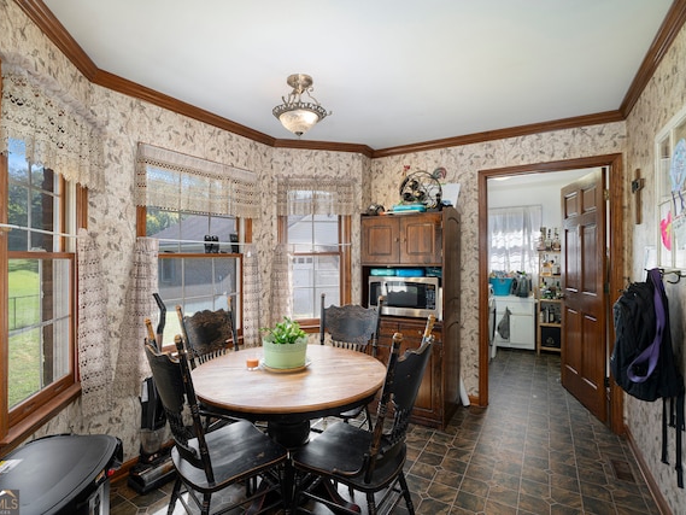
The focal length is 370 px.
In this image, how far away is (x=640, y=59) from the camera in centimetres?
233

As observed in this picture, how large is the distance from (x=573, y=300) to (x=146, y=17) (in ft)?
13.9

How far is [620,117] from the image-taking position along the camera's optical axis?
314 cm

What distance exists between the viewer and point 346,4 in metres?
1.76

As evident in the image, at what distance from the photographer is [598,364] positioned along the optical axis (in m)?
3.39

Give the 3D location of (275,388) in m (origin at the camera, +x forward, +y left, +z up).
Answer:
(1.88, 0.35, -0.67)

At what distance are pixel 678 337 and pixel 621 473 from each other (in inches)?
47.2

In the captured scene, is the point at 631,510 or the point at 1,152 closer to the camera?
the point at 1,152

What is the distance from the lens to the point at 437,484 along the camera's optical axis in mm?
2414

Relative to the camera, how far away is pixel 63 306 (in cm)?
219

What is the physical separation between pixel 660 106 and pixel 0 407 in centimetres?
379

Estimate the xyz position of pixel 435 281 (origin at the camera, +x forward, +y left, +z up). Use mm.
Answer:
(3304, -818, -215)

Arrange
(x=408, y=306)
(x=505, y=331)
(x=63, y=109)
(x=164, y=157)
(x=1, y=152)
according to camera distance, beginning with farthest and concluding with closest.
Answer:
(x=505, y=331), (x=408, y=306), (x=164, y=157), (x=63, y=109), (x=1, y=152)

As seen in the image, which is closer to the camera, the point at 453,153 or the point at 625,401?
the point at 625,401

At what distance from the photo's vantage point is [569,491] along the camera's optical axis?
7.74ft

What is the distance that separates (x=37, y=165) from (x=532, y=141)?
3780 mm

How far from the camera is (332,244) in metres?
3.93

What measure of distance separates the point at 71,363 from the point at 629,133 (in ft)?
14.4

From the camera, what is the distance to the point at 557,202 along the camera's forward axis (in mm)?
5777

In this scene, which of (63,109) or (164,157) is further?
(164,157)

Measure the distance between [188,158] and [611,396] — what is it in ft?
13.2

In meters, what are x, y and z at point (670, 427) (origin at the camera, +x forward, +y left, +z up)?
(2.05, -1.76, -0.91)

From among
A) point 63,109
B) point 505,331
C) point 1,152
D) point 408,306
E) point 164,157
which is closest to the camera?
point 1,152
